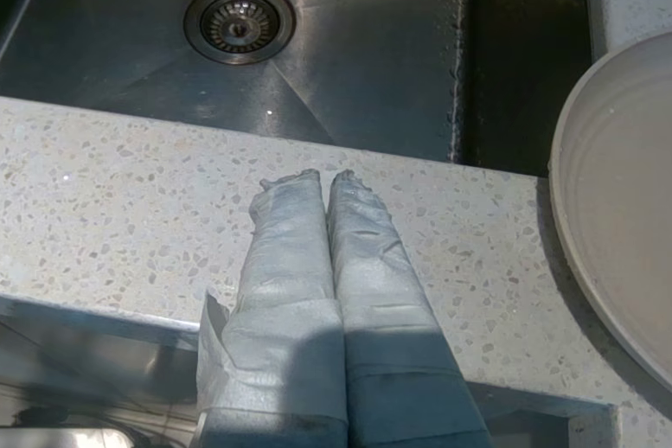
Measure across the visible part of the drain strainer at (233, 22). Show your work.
Actual size ≈ 11.7 cm
Opposite edges: (184, 22), (293, 22)
Size in pixels = 293 − 184 = 109 px
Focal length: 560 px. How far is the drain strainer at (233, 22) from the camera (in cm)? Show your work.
Distance from the camera = focal length × actual size ÷ size in pixels = 560 × 11.7 ÷ 109 = 60.1 cm
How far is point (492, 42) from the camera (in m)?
0.509
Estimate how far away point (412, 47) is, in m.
0.582
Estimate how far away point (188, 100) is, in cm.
56.1
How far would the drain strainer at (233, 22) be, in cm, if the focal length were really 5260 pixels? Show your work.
Distance from the camera = focal length × actual size ÷ size in pixels = 5260 × 11.7 ÷ 109 = 564.6 cm
